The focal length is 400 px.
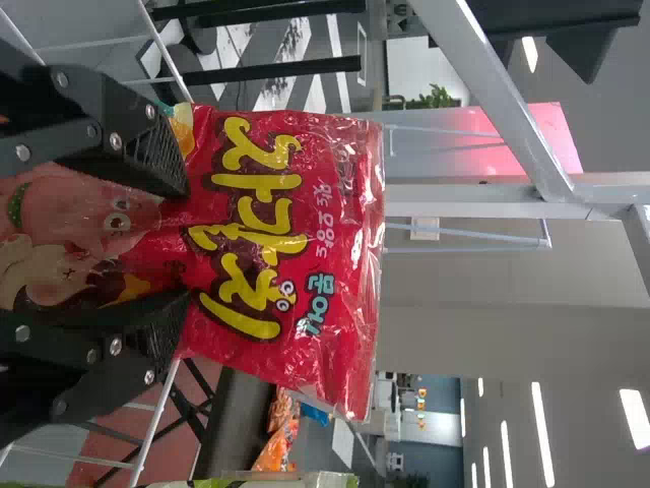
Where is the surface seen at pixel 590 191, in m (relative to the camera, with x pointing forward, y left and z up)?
(0.221, -0.145, 0.028)

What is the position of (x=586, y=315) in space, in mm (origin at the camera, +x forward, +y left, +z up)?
(1407, -911, -263)

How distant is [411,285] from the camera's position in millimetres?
1550

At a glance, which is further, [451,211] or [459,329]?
[459,329]

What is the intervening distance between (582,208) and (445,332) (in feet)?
5.08

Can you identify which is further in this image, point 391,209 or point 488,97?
point 391,209

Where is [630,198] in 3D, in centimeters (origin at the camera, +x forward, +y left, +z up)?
(21.6, -16.4, 2.3)

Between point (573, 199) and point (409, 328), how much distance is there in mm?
1549

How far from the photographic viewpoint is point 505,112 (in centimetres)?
18.4

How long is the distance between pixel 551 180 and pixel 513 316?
4.727 ft

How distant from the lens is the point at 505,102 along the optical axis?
18.0 cm

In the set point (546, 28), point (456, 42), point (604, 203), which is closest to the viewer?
point (456, 42)

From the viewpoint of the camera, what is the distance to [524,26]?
1.39 m

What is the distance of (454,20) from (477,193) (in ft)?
0.34

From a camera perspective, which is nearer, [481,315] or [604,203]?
[604,203]

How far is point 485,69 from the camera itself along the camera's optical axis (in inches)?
6.66

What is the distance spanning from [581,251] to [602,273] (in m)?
0.10

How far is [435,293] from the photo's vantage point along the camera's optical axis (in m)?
1.52

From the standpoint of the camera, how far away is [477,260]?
150.2cm

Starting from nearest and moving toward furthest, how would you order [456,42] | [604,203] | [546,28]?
[456,42] → [604,203] → [546,28]

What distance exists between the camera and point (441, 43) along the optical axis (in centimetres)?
16.3

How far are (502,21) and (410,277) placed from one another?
0.97 metres

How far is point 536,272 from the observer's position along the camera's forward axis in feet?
4.73
